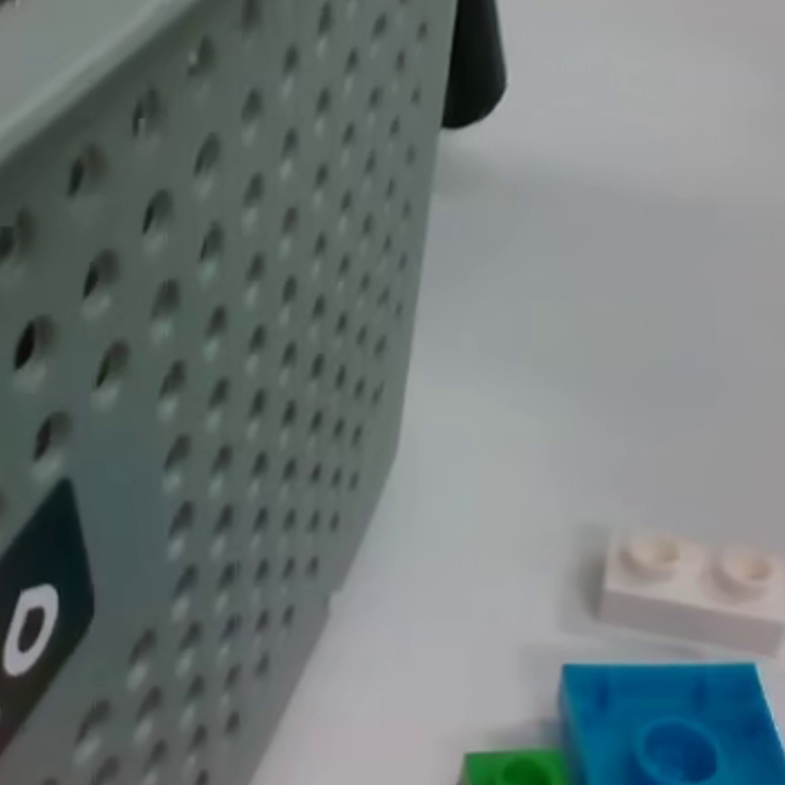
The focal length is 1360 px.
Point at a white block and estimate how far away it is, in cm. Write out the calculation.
Position in the image: (676, 589)
Edges: (687, 638), (706, 546)
Size in pixels = √((706 − 687)² + (638 − 546)²) = 94 px
Physical size ≈ 1.7 cm
Depth = focal length × physical size ÷ size in pixels = 1360 × 1.7 ÷ 94 = 24.6 cm
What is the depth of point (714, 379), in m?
0.297
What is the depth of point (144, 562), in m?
0.140
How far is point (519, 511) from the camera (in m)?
0.269
